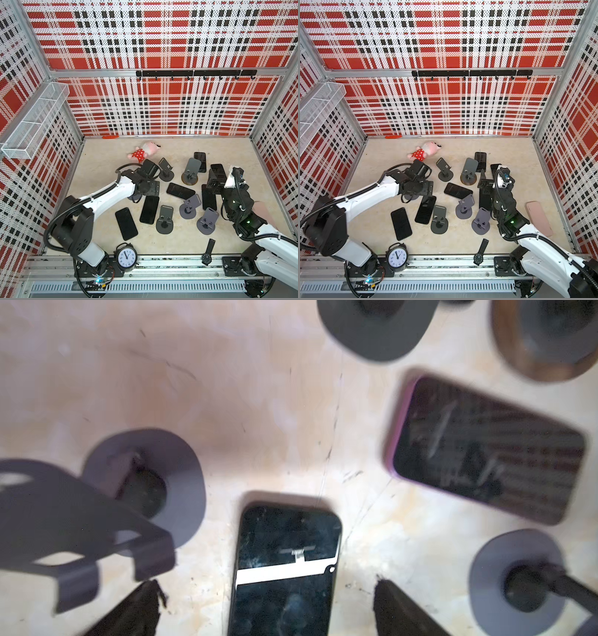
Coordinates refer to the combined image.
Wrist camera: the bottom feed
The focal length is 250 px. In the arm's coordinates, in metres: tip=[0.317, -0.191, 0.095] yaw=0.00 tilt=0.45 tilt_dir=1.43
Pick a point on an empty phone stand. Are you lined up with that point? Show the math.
Empty phone stand: at (31, 517)
Spot straight below the gripper: (255, 527)
Offset right in the picture: about -0.074 m
Offset up in the picture: about 0.033 m
Picture right, in the arm's axes = (cos(yaw), sin(yaw)) = (cos(0.00), sin(0.00)) = (1.000, 0.000)
Picture up, in the arm's axes = (-sin(yaw), cos(yaw)) = (0.000, 1.000)
Move = offset right * picture right + offset up * picture up = -0.074 * (1.000, 0.000) + 0.033 * (0.000, 1.000) = (-0.074, 0.033) m
New position = tip + move = (0.317, -0.191) + (-0.074, 0.033) = (0.243, -0.158) m
Distance to move = sqrt((-0.074)^2 + 0.033^2) = 0.081 m
Lined up (within 0.02 m)? 0.081 >= 0.02, so no
